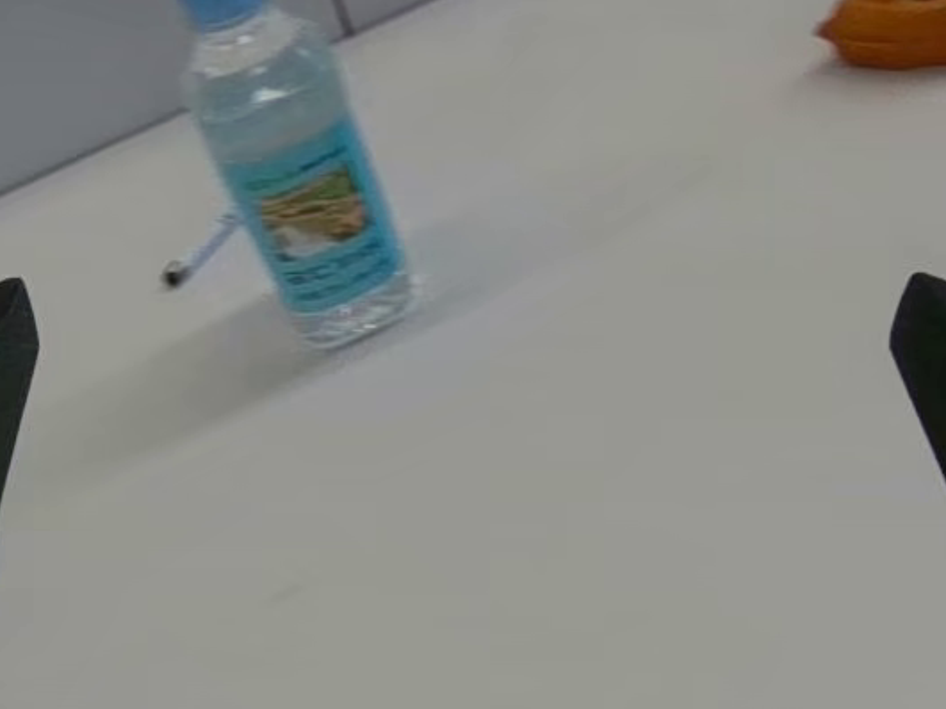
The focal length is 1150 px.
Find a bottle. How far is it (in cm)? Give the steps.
Location: (269, 107)
Opposite edges: (218, 170), (347, 109)
Span in pixels = √((347 - 218)² + (170 - 109)²) = 143 px
Physical span ≈ 5.3 cm
Depth = focal length × physical span / span in pixels = 1150 × 5.3 / 143 = 42.6 cm
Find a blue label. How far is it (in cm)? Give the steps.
Location: (309, 196)
Opposite edges: (258, 244), (380, 194)
Span in pixels = √((380 - 258)² + (244 - 194)²) = 132 px
Physical span ≈ 5.3 cm
Depth = focal length × physical span / span in pixels = 1150 × 5.3 / 132 = 46.2 cm
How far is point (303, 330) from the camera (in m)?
0.50
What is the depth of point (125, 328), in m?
0.55
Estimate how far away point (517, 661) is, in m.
0.38
